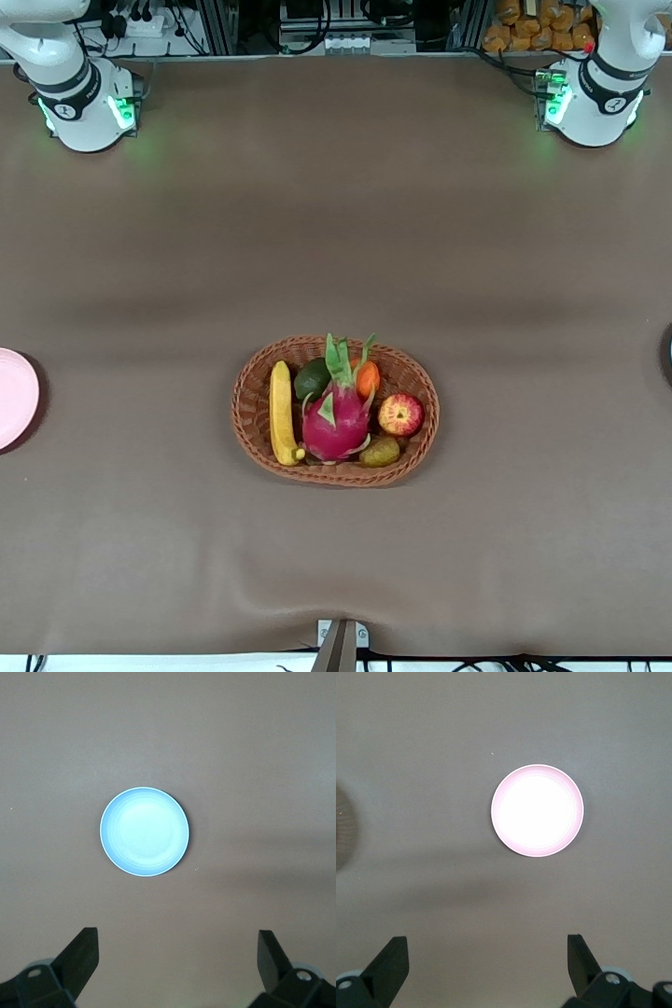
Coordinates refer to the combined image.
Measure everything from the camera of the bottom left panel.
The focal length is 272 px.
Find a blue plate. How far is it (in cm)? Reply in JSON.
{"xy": [144, 832], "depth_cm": 61.6}
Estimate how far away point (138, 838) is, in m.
0.619
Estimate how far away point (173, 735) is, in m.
0.590
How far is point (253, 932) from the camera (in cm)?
64.8
